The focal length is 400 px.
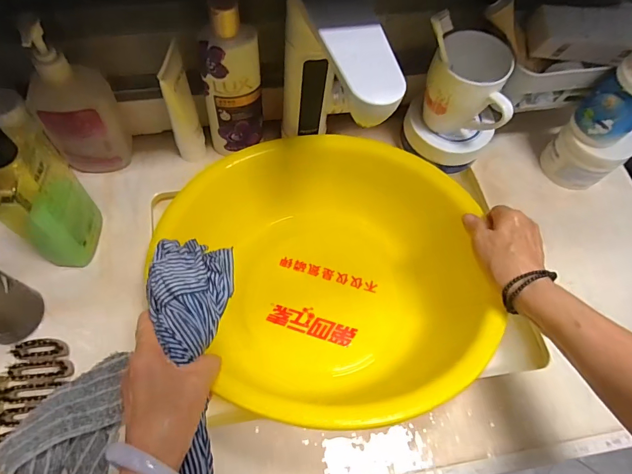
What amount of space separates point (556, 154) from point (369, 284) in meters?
0.316

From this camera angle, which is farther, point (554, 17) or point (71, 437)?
point (554, 17)

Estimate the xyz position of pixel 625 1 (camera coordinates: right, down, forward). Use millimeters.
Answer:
(400, -306, 547)

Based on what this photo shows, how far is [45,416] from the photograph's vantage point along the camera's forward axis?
374mm

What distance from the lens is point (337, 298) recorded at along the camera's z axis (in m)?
0.534

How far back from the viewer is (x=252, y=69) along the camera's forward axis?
455 mm

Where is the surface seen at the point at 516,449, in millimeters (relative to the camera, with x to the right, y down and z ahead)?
(212, 227, 443)

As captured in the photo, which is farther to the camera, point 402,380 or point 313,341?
point 313,341

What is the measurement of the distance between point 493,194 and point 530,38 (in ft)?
0.653

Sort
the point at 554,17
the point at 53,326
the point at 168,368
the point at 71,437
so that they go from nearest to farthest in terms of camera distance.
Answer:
the point at 168,368, the point at 71,437, the point at 53,326, the point at 554,17

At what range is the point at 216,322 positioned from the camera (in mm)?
355

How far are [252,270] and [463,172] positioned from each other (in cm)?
33.8

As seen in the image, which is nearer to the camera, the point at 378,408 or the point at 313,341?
the point at 378,408

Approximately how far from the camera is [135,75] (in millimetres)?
483

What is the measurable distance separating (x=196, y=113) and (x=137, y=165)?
0.384 feet

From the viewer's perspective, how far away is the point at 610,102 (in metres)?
0.480

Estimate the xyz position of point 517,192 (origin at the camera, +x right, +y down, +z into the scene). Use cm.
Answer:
(28.3, -6.2, 58.6)

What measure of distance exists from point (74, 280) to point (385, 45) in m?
0.431

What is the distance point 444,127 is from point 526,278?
9.18 inches

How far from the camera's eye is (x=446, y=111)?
0.495 meters

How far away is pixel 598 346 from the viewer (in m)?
0.328

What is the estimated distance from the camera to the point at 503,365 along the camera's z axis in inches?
20.79

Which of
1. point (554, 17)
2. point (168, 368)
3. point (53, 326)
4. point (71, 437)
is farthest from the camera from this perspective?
point (554, 17)
